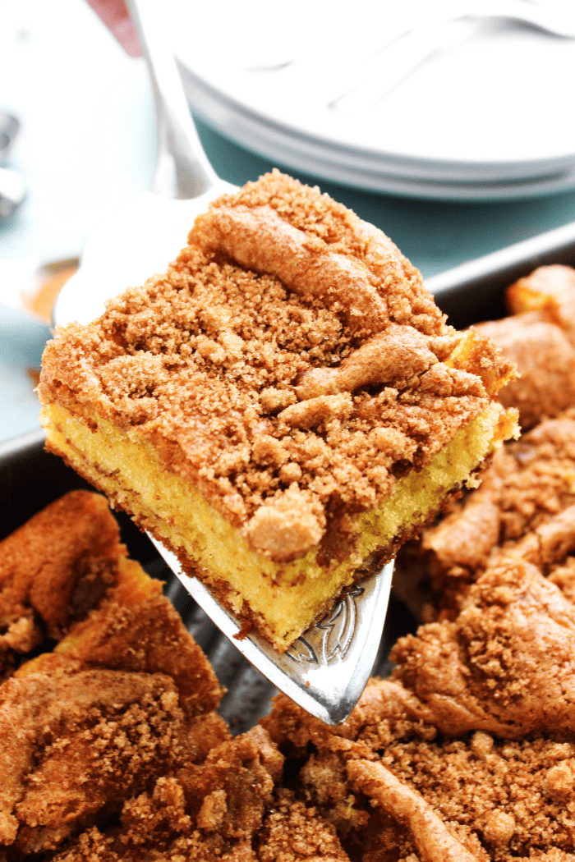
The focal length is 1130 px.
Seen from the camera, the ornate engraved server blade at <317, 650> lies at a depth of 0.220 metres.
The distance between the lens and point <419, 506> is 0.220 metres.
The depth at point <273, 488> is 0.202 metres.
As the crow flies, the ornate engraved server blade at <317, 650> to point <542, 718> is 0.048 metres.
